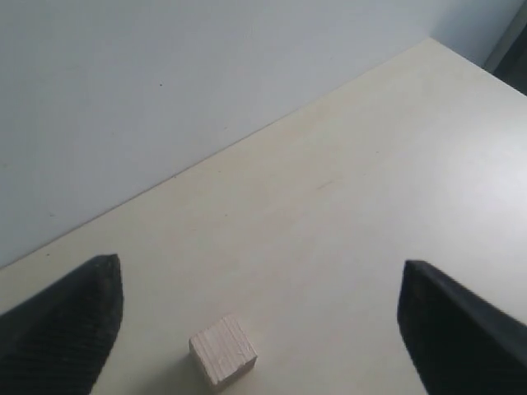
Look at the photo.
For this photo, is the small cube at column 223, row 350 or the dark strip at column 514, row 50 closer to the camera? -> the small cube
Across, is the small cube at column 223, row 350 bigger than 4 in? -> no
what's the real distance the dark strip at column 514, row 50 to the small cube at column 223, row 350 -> 49.8 in
